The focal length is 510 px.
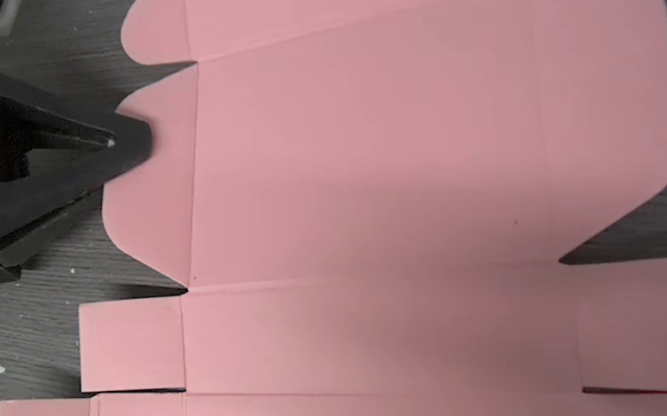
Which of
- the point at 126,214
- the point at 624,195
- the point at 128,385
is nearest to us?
the point at 624,195

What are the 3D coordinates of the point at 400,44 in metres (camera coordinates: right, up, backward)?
(0.025, 0.059, -0.214)

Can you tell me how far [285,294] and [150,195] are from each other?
7.8 centimetres

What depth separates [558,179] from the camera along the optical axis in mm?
185

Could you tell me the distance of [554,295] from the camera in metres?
0.175

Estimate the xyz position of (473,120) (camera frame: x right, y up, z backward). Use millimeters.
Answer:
(50, 29, -198)

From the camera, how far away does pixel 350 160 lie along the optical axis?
8.19 inches

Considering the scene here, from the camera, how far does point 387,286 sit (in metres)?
0.192

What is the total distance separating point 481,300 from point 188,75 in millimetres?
160

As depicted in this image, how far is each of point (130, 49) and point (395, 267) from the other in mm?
167

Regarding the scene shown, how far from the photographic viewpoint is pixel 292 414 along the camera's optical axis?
0.189m

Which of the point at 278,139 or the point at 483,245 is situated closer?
the point at 483,245

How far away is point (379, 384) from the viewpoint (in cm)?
18.4

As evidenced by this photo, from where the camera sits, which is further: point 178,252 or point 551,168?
point 178,252

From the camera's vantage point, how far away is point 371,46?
217mm

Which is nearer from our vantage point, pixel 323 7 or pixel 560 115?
pixel 560 115

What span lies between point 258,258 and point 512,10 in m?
0.130

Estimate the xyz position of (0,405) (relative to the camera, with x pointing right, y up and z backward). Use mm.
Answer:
(-142, -79, -199)

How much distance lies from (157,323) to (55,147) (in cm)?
8.9

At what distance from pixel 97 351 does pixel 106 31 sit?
15.3 cm

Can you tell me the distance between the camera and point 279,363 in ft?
0.641

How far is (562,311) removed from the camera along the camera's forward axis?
0.174 meters

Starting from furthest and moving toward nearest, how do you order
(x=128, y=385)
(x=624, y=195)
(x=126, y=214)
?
(x=126, y=214)
(x=128, y=385)
(x=624, y=195)
